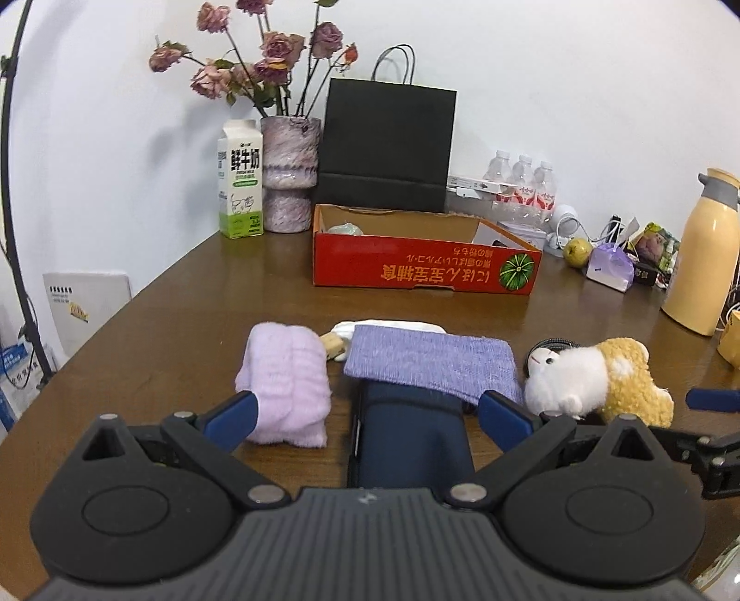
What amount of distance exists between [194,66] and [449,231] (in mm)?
723

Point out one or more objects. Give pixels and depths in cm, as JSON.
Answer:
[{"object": "milk carton", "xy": [241, 180], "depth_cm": 58.9}, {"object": "black paper bag", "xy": [389, 148], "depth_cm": 62.2}, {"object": "purple knitted cloth", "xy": [433, 363], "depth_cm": 24.7}, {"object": "dark navy pouch", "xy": [410, 444], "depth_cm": 18.1}, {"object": "brown desk", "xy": [185, 296], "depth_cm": 38.5}, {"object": "pink rolled towel", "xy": [285, 384], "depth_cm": 20.3}]

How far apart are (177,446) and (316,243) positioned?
0.36 meters

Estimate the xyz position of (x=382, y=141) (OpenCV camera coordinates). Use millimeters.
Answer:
(27, -325, 616)

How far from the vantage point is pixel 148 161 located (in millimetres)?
690

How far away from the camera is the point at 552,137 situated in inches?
27.69

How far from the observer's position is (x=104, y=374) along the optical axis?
23.6 centimetres

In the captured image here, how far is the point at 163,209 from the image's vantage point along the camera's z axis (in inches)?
29.50

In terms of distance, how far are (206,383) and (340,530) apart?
0.789 ft

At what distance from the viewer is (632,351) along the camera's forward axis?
21.0 centimetres

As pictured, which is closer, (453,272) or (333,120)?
(453,272)

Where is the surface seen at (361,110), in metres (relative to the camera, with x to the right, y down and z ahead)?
(-0.012, -0.382, 0.590)

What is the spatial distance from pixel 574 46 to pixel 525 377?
0.89 metres

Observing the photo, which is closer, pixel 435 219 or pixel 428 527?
pixel 428 527

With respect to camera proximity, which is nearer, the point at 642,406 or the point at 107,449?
the point at 107,449

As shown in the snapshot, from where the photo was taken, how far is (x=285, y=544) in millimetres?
45

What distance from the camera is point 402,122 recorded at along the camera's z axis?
0.60 meters

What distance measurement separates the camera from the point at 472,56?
62.0 centimetres
